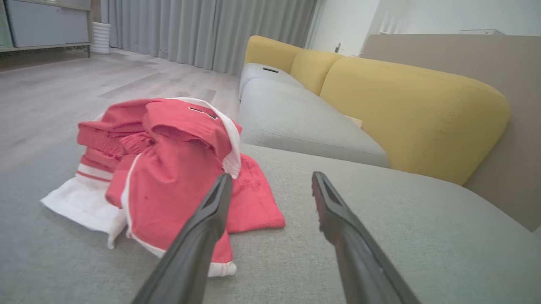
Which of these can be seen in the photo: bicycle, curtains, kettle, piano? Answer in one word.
Curtains
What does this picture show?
A gripper's two dark fingers reach over a grey sofa seat where red and white clothing lies crumpled, with yellow back cushions and grey curtains behind.
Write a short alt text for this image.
Crumpled red and white clothing on a grey sofa, seen between the fingers of a gripper.
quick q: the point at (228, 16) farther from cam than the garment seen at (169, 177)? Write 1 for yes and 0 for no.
1
